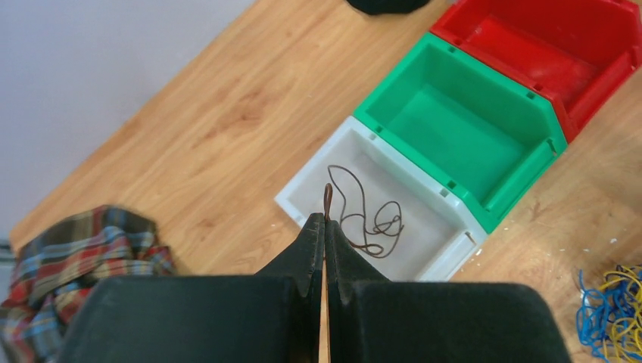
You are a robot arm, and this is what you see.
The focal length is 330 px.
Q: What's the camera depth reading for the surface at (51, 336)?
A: Around 35.1 cm
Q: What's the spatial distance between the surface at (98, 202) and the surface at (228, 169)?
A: Around 22.5 cm
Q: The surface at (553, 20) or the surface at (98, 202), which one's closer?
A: The surface at (553, 20)
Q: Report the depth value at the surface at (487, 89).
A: Around 33.0 cm
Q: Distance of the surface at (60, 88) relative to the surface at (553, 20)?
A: Around 61.1 cm
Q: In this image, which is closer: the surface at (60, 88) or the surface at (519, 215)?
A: The surface at (519, 215)
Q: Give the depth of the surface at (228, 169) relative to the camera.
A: Around 45.6 cm
